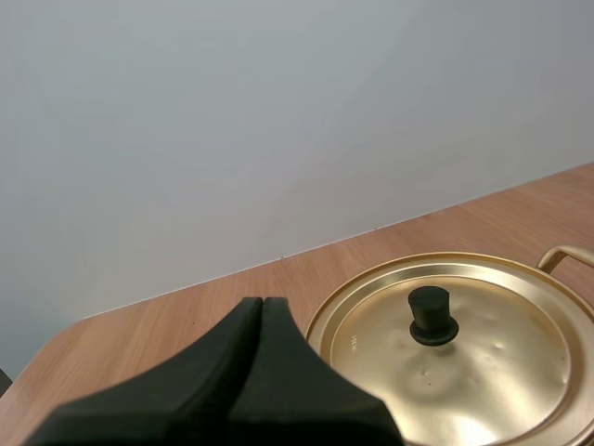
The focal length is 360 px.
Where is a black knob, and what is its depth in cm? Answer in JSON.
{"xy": [433, 327], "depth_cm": 20.2}
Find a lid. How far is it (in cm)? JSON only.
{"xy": [489, 369], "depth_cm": 18.4}
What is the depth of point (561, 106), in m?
0.475
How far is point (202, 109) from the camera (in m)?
0.417
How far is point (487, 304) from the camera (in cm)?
23.0
